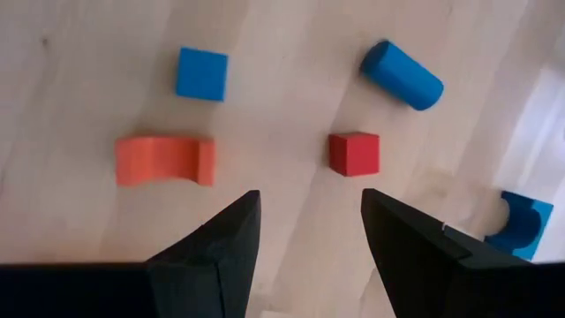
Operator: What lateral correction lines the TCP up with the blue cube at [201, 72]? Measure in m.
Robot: Left by 0.062 m
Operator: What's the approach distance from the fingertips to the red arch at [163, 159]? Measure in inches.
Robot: 3.4 in
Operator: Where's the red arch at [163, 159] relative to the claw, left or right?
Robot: Left
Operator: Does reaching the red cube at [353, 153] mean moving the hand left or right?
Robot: Right
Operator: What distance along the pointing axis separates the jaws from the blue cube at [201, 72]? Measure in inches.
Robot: 3.7 in
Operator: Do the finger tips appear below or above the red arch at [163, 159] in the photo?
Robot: Below
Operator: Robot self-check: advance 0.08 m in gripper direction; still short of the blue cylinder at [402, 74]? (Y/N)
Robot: Y
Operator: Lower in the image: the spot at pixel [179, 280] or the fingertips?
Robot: The spot at pixel [179, 280]
